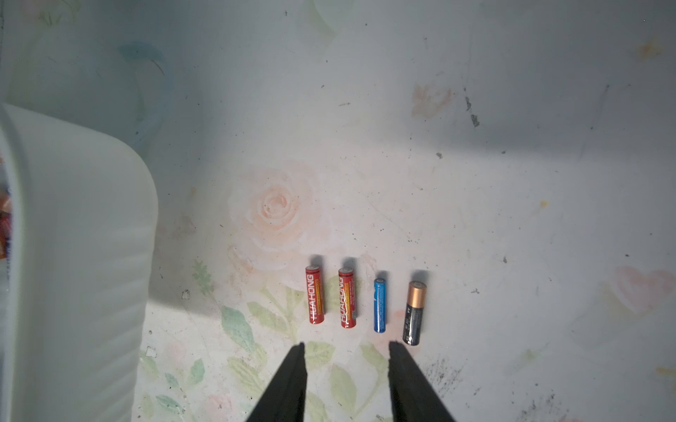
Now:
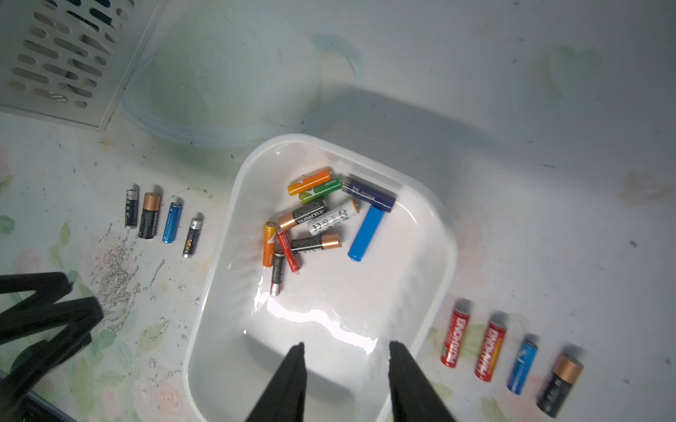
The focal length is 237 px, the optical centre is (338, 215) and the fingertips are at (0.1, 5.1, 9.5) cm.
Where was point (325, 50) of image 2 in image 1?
[132, 59]
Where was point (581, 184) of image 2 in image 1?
[378, 113]
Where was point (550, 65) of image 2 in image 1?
[320, 10]
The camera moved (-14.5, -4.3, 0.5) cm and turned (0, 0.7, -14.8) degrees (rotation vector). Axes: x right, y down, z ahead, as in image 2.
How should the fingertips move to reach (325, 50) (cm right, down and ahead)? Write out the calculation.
In image 1: (132, 59)
Lens distortion: small
Without the rotation = (132, 59) rotated by (0, -0.7, 14.8) degrees = (174, 9)
Disparity in x = 174 - 325 = -151 px
Pixels from centre = 174 - 338 = -164 px
Depth = (focal length * move right - pixels from centre * move ahead) / disparity = (237 * (-14.5) - (-164) * 0.5) / (-151) = (-3436.5 - (-82)) / (-151) = -3354.5 / (-151) = 22.2 cm
Right of the camera ~ -1.2 cm
Down from the camera ~ -14.4 cm
Offset = (right, down, depth) - fingertips = (-1.2, -14.4, 22.2) - (0.1, 5.1, 9.5) = (-1.3, -19.5, 12.7) cm
Would closing now pinch that exact spot? no
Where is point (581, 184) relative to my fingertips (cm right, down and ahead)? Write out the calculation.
In image 1: (378, 113)
Lens distortion: small
Without the rotation = (378, 113) rotated by (0, -0.7, 14.8) degrees = (400, 126)
Disparity in x = 400 - 581 = -181 px
Pixels from centre = 400 - 338 = 62 px
Depth = (focal length * move right - pixels from centre * move ahead) / disparity = (237 * (-14.5) - 62 * 0.5) / (-181) = (-3436.5 - 31) / (-181) = -3467.5 / (-181) = 19.2 cm
Right of the camera ~ 19.8 cm
Down from the camera ~ -2.4 cm
Offset = (right, down, depth) - fingertips = (19.8, -2.4, 19.2) - (0.1, 5.1, 9.5) = (19.7, -7.5, 9.7) cm
Would closing now pinch that exact spot? no
